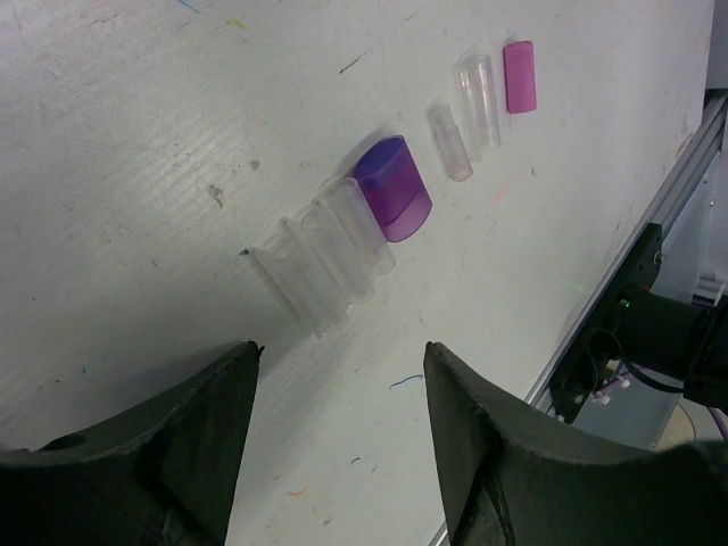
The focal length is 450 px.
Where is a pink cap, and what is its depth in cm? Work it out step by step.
Location: (520, 76)
Endpoints: (517, 41), (522, 112)
Span in the image = √((522 - 517)² + (112 - 41)²) = 71 px
True span ≈ 3.2 cm
Distance = focal length · true span / span in the image = 450 · 3.2 / 71 = 20.3 cm
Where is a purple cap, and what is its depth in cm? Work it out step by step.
Location: (393, 188)
Endpoints: (372, 148), (417, 229)
Span in the image = √((417 - 372)² + (229 - 148)²) = 93 px
True span ≈ 3.4 cm
Distance = focal length · true span / span in the image = 450 · 3.4 / 93 = 16.5 cm
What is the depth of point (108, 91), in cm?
10.4
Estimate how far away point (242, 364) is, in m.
0.127
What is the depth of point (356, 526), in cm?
22.5
